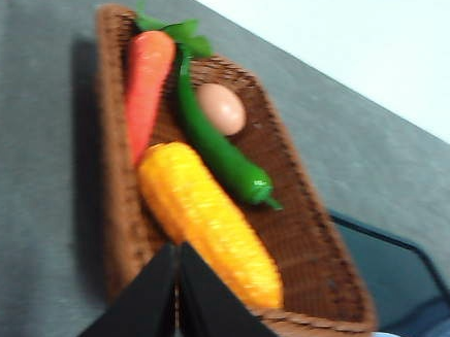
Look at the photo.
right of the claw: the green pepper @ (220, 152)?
yes
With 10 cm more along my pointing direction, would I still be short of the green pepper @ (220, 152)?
yes
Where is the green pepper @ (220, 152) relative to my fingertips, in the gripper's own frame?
right by 3.7 cm, down by 8.1 cm, forward by 27.8 cm
